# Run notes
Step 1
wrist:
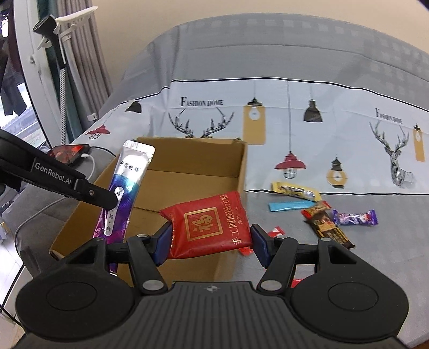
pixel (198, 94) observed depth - 55.8 centimeters
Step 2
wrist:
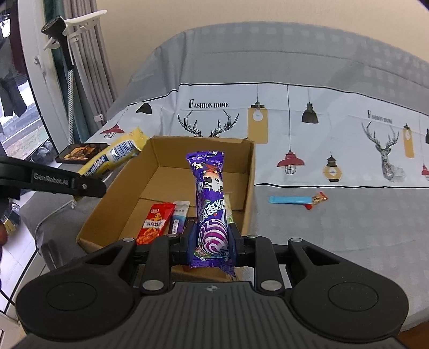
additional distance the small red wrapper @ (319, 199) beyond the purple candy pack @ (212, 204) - 32.1 centimeters
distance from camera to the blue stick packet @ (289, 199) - 48.6 centimeters
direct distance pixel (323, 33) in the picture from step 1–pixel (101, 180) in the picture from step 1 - 75.6 centimeters
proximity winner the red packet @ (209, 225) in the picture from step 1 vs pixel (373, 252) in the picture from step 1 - the red packet @ (209, 225) in the picture from step 1
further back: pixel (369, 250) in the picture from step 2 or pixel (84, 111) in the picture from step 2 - pixel (84, 111) in the picture from step 2
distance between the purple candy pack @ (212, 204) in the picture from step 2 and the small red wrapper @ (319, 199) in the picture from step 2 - 42.4 centimeters
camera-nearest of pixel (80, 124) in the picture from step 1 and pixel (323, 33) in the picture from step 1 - pixel (323, 33) in the picture from step 1
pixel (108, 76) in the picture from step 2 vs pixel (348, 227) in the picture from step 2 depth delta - 51.1 centimeters
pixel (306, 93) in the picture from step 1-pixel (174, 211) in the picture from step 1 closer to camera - pixel (174, 211) in the picture from step 1
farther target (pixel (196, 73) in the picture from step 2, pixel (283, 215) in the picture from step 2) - pixel (196, 73) in the picture from step 2
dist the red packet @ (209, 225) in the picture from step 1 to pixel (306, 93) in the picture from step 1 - 51.8 centimeters
